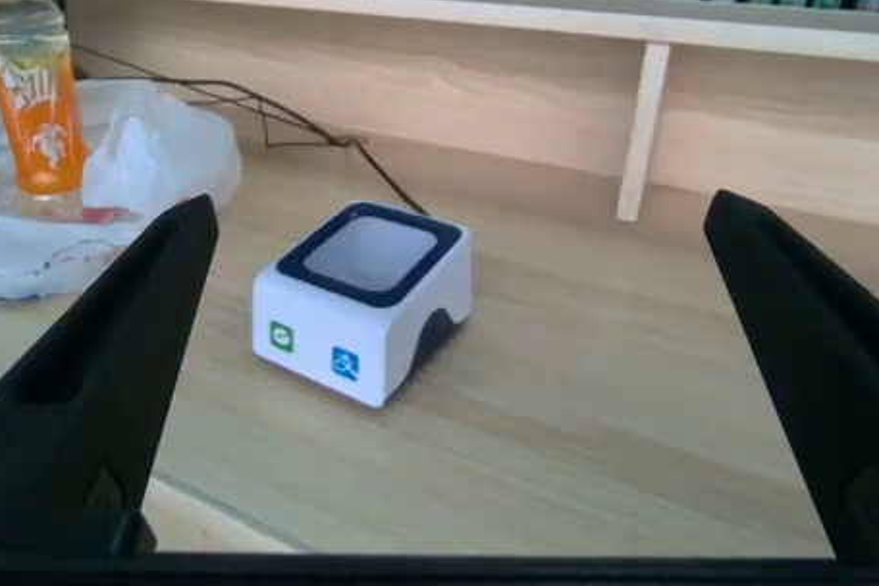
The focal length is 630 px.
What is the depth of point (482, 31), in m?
0.647
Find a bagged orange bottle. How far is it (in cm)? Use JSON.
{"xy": [27, 74], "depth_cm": 51.2}
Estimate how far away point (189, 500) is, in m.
0.299
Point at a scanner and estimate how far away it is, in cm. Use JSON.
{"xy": [365, 303], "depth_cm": 33.4}
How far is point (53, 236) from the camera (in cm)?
42.4
